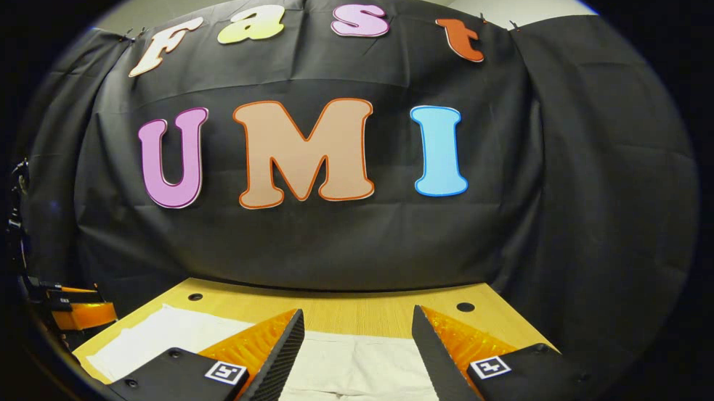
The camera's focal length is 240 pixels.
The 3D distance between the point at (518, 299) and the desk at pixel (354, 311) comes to 21.5 in.
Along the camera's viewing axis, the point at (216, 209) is 20.1 in out.
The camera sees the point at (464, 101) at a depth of 20.9 in.
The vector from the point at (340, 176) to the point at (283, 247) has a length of 9.4 in.
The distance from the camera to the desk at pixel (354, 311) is 19.1 in.
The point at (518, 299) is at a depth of 22.0 in.
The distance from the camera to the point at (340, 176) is 20.3 in.
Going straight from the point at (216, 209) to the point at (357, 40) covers 24.9 in.
